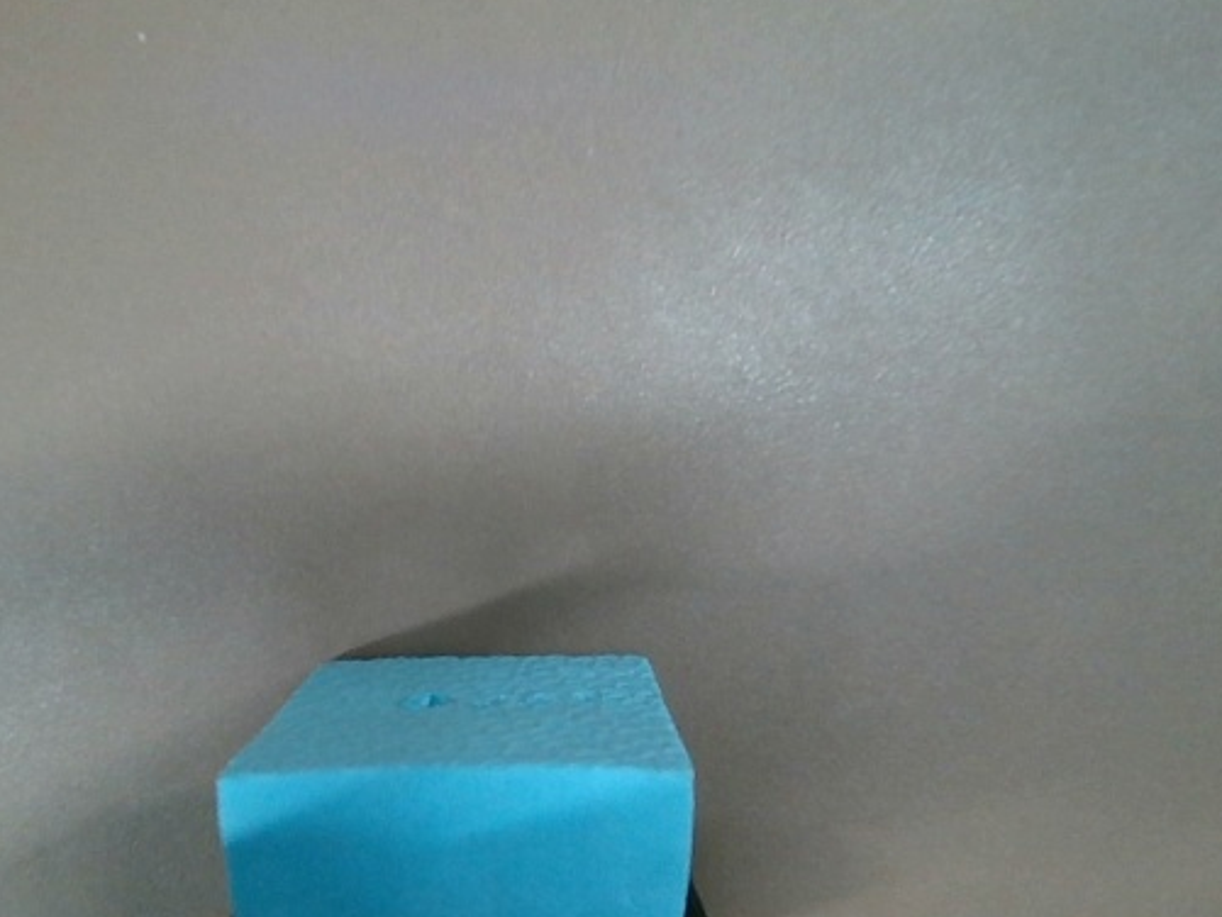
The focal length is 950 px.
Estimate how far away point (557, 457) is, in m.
0.172
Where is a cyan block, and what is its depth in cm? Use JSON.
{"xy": [457, 835], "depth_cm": 11.5}
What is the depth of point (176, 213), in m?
0.170
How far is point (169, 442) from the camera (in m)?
0.174
